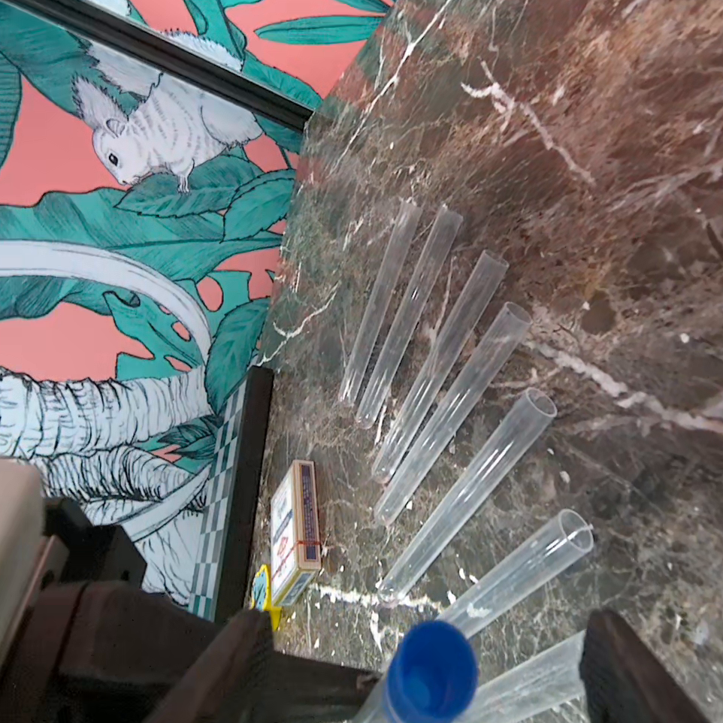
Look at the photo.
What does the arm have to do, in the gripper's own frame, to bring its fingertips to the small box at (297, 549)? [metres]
left 0.095 m, down 0.212 m and forward 0.205 m
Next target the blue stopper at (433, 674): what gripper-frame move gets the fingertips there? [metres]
right 0.001 m, down 0.012 m and back 0.001 m
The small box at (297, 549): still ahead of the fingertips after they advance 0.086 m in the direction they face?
yes
